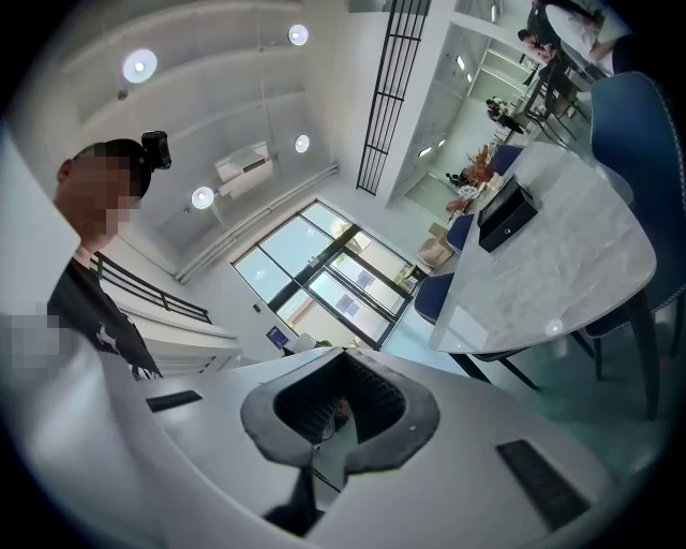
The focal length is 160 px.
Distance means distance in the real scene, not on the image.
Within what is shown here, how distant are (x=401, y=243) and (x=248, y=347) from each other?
4.523 metres

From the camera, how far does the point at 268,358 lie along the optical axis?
288.0 centimetres

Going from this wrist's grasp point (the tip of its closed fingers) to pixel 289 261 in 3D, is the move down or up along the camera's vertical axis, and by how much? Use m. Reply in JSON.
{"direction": "up", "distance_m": 0.226}

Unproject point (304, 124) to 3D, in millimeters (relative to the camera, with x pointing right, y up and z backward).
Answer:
(-1074, 4022, -3626)

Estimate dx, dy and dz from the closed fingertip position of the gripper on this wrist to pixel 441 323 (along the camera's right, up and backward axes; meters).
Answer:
(0.368, -0.152, -0.420)

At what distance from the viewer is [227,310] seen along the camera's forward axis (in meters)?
3.181

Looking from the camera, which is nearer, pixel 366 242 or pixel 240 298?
pixel 240 298

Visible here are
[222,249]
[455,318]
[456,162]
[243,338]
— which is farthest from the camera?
[456,162]

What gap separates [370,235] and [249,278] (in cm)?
357.4

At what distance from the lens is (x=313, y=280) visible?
4.043 m

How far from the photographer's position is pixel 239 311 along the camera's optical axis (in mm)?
3215

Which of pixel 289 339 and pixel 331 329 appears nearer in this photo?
pixel 289 339

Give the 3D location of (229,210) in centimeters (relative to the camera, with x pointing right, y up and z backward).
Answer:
(-309.1, 155.6, -377.0)

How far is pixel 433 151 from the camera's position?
429.4 cm

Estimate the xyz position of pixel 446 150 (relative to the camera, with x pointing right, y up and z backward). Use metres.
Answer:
(3.469, 3.930, -4.185)

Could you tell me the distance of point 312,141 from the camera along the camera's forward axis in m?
4.191

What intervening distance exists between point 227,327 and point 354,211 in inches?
176.68

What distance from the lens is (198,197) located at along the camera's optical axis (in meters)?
2.618

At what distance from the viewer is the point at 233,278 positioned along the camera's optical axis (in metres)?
3.531

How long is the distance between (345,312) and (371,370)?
3.833 metres

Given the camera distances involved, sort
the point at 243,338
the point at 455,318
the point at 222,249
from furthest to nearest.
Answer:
1. the point at 222,249
2. the point at 243,338
3. the point at 455,318

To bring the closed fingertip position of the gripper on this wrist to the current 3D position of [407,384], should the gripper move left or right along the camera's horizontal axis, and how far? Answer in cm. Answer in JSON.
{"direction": "right", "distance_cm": 3.6}

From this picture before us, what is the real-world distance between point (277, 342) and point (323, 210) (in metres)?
3.964

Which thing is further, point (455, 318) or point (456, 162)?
point (456, 162)

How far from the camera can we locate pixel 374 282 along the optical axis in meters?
4.134

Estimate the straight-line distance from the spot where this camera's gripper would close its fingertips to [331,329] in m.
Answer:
3.728

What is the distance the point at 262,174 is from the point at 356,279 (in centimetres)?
378.3
